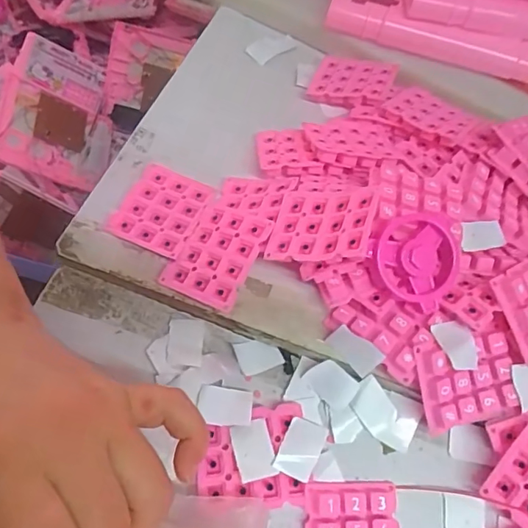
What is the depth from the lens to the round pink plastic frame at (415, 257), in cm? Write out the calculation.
Edge pixels: (423, 212), (423, 312)
Physical size parallel to the image plane ≈ 5.5 cm
Size in pixels = 312 − 212 = 100 px
Focal length ≈ 490 px
Depth = focal length × physical size ÷ size in pixels = 490 × 5.5 ÷ 100 = 26.9 cm
